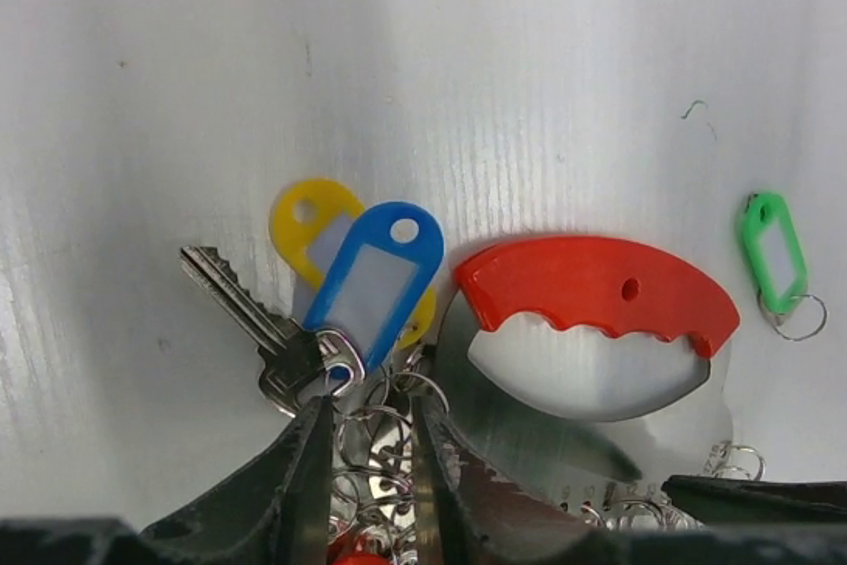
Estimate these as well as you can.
Suppose you trimmed away the left half of the picture. Would most of the red grip near (611, 284) remain? yes
Put a dot at the midpoint of the red grip near (611, 284) and the green tag near (770, 244): is the red grip near (611, 284) to the dot's left or right? left
Putting the blue tag near (380, 272) and the green tag near (770, 244) in a lunchbox without changing their sideways order in the image, on which side does the green tag near (770, 244) end up: left or right? right
